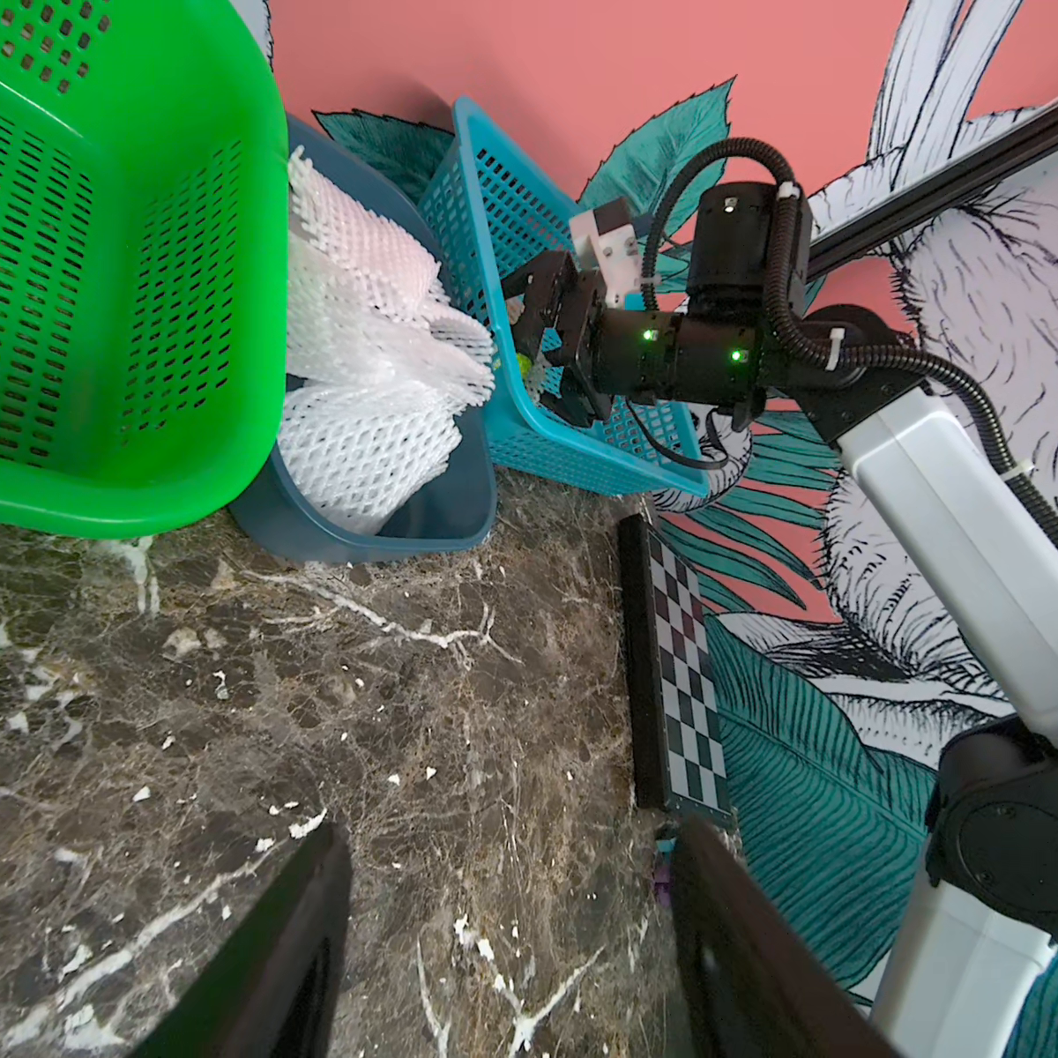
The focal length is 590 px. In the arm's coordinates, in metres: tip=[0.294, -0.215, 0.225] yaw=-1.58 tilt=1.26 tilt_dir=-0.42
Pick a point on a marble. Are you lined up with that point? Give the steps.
Marble: pixel (18, 743)
Going straight down, the gripper lands at: (35, 899)
Offset right in the picture ≈ -0.023 m
Offset up in the picture ≈ 0.044 m
Picture right, in the arm's axes = (cos(yaw), sin(yaw)) = (cos(-1.58), sin(-1.58)) = (-0.009, -1.000)
Picture up, in the arm's axes = (-sin(yaw), cos(yaw)) = (1.000, -0.009)
Move = offset right × picture right + offset up × picture up = -0.023 × (-0.009, -1.000) + 0.044 × (1.000, -0.009) = (0.044, 0.023) m
Target = tip + move = (0.294, -0.215) + (0.044, 0.023) = (0.338, -0.192) m
Length of the move = √(0.044² + 0.023²) = 0.050 m
Lined up (within 0.02 m)? 0.050 ≥ 0.02, so no
